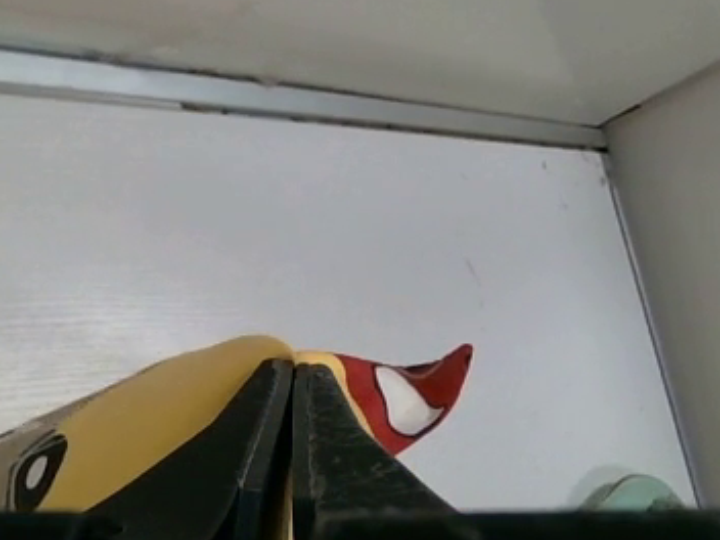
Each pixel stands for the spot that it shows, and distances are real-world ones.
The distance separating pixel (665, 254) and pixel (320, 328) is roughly 0.51 metres.
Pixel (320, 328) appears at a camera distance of 0.55 metres.
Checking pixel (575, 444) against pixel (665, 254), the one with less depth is pixel (575, 444).
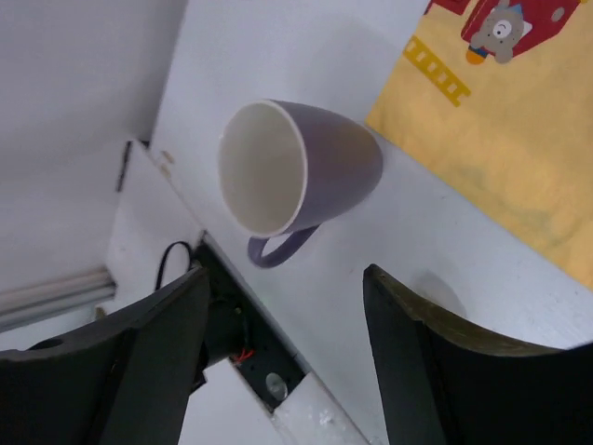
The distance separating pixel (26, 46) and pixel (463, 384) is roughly 0.49 metres.
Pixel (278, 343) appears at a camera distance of 0.38 metres.
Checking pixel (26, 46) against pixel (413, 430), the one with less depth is pixel (413, 430).
